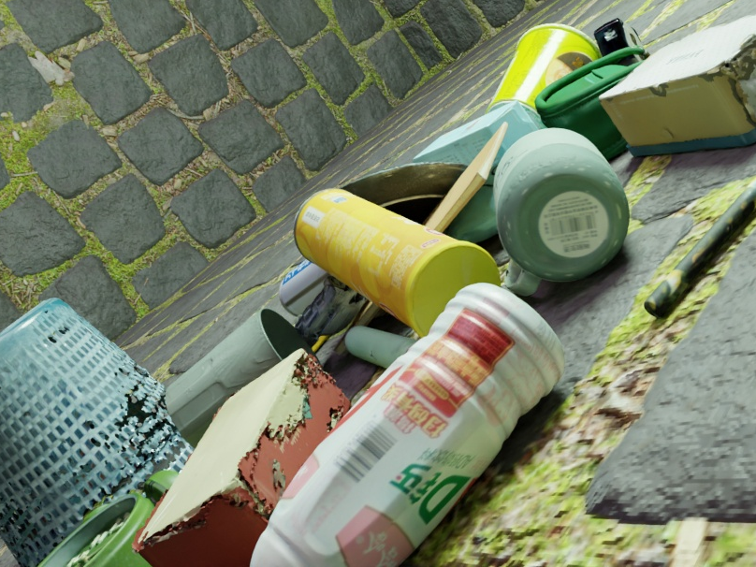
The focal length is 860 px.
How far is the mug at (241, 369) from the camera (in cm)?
71.8
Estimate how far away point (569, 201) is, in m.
0.53
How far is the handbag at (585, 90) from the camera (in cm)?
77.6
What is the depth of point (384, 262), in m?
0.61
